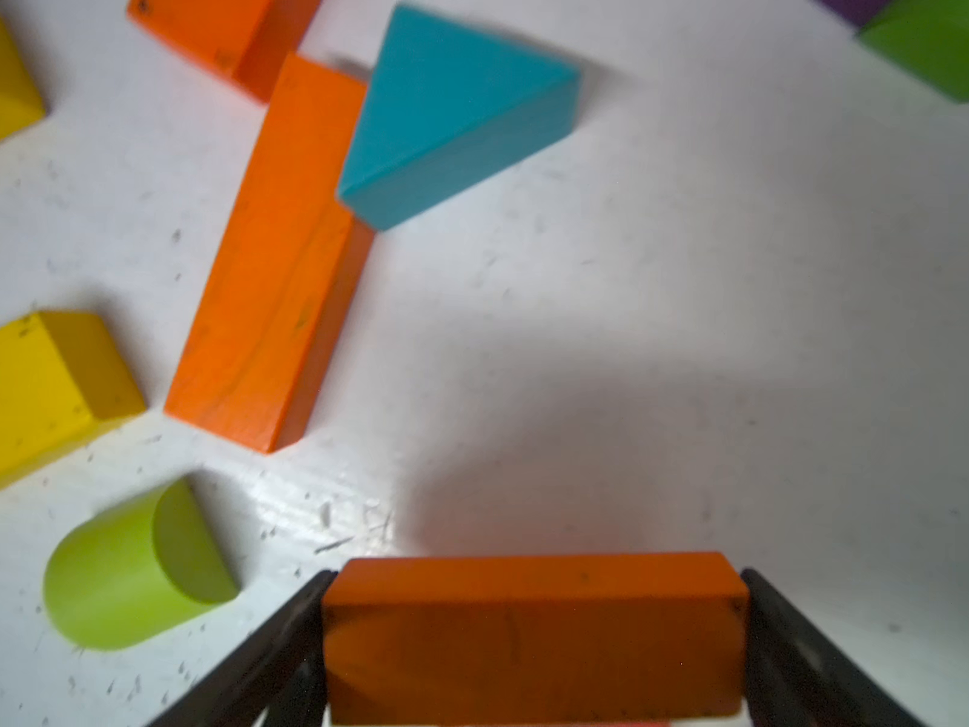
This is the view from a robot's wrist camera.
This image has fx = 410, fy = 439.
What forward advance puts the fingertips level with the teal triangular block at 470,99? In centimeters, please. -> about 3.7 centimeters
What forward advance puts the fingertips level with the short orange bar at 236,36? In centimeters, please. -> about 5.7 centimeters
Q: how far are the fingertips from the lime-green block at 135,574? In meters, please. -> about 0.099 meters
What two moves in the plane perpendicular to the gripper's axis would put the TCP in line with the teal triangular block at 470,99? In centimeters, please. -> left by 1.5 centimeters, then up by 9.5 centimeters
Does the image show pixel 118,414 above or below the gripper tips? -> above
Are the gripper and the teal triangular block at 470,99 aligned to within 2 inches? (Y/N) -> N
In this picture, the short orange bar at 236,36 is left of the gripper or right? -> left
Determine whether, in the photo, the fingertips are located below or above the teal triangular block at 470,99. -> below
